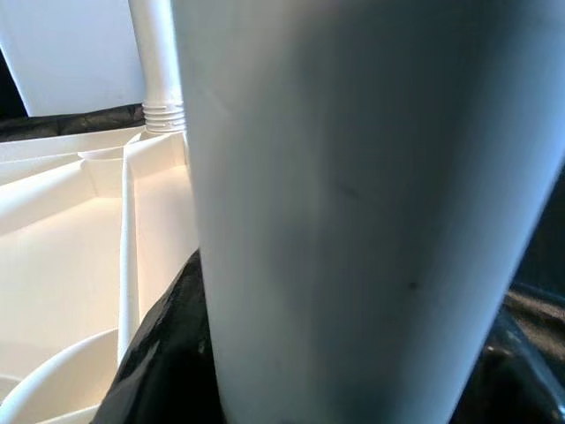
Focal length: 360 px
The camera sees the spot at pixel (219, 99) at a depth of 5.0 cm.
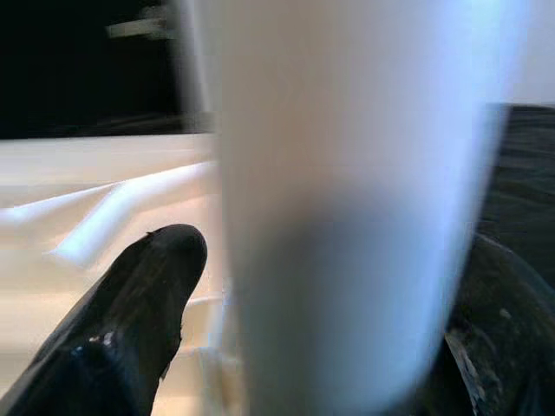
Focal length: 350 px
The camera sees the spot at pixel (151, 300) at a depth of 6.6 cm.
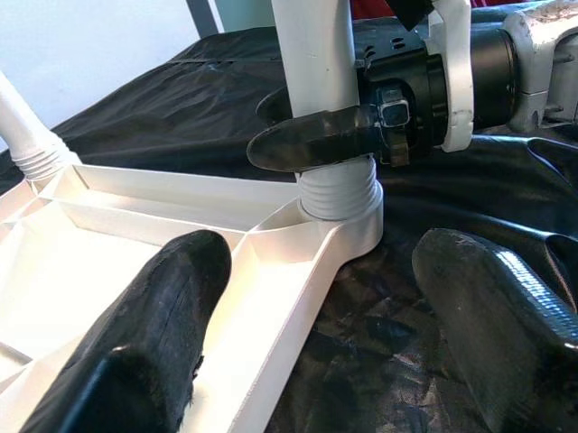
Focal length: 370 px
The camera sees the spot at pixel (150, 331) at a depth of 6.1 cm.
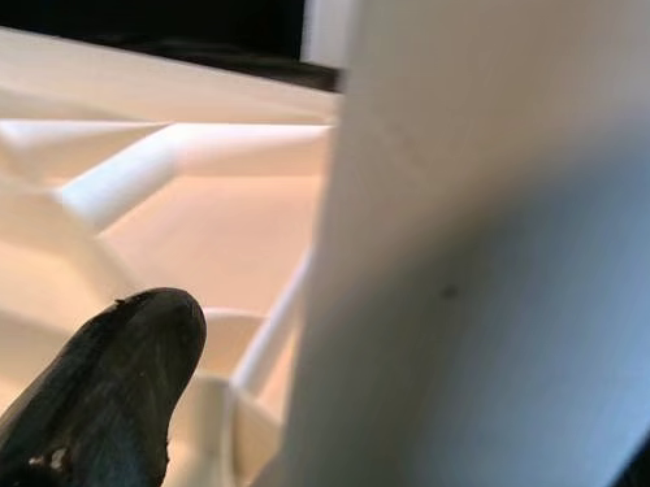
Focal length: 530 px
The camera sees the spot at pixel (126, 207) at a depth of 24.2 cm.
